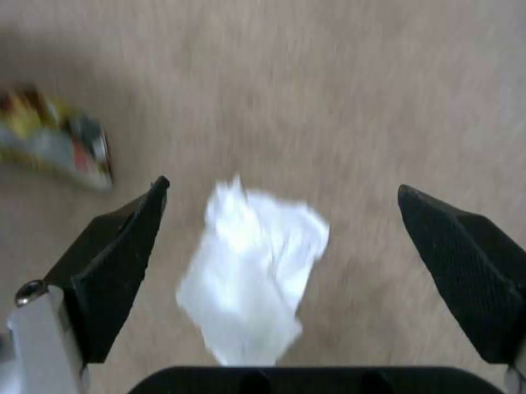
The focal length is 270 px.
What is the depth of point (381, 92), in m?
0.327
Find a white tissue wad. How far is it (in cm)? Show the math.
Location: (240, 291)
Edges: (192, 258), (301, 296)
Size in pixels = √((301 − 192)² + (296 − 258)²) = 115 px
True size ≈ 9.9 cm
Distance = focal length × true size ÷ size in pixels = 270 × 9.9 ÷ 115 = 23.2 cm
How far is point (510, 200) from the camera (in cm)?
28.7
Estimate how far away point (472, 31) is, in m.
0.375
